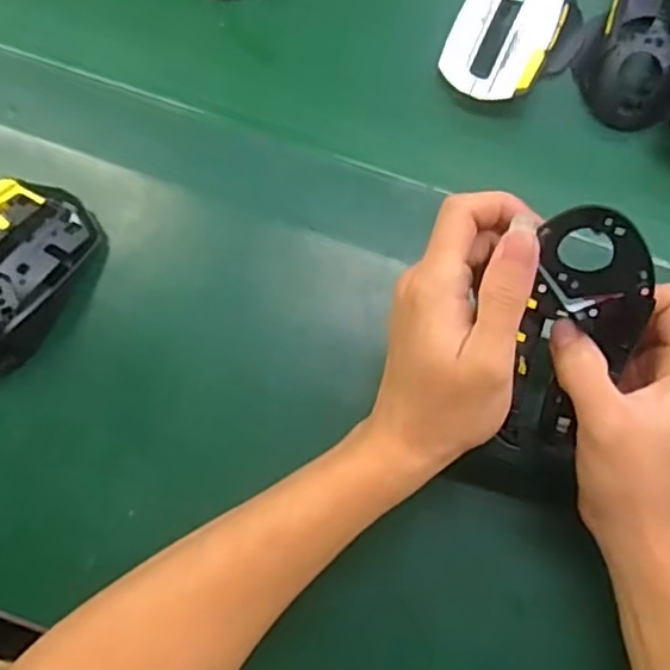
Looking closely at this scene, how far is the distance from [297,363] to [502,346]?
0.150m

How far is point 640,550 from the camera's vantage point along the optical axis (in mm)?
328

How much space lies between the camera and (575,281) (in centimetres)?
35.8

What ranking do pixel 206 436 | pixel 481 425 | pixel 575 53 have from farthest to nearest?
pixel 575 53, pixel 206 436, pixel 481 425

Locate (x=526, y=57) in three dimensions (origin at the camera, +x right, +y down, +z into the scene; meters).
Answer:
(0.117, -0.169, 0.444)

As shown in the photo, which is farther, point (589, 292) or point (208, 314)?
point (208, 314)

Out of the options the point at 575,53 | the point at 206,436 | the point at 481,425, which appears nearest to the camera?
the point at 481,425

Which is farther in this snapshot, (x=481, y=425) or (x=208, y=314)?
(x=208, y=314)

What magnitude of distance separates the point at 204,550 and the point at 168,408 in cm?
10.4

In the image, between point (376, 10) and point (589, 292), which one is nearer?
point (589, 292)

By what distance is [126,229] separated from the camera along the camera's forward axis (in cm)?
45.6

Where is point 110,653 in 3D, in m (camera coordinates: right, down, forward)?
(-0.097, 0.139, 0.338)

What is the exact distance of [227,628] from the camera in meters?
0.342

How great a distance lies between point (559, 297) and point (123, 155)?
0.274 meters

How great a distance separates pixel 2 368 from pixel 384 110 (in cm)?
26.8

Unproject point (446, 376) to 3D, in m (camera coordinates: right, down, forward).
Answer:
(0.048, 0.018, 0.319)

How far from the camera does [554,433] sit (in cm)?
36.1

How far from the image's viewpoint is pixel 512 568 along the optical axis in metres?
0.390

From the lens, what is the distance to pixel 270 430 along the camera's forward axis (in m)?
0.423

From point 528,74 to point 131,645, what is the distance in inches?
14.77

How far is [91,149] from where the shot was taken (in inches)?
18.25

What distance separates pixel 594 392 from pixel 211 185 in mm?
261

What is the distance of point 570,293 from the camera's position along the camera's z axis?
14.16 inches
